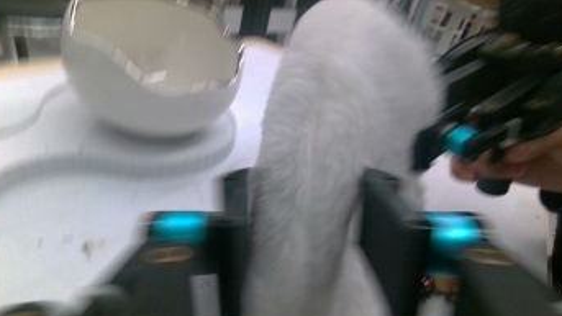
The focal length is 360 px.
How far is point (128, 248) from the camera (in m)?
0.220
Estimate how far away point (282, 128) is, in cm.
11.1
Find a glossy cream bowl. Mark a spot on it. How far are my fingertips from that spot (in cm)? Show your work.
Where the fingertips would meet: at (305, 218), depth ≈ 11.4 cm
Glossy cream bowl: at (153, 61), depth ≈ 31.1 cm
Ahead = object depth - fingertip depth = 31.1 - 11.4 = 19.7 cm
Right of the fingertips ≈ -11.7 cm
Down from the fingertips ≈ -12.5 cm
Straight-line distance = √(ahead² + right² + down²) = √(19.7² + (-11.7)² + (-12.5)²) = 26.1 cm
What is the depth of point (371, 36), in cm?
11.6
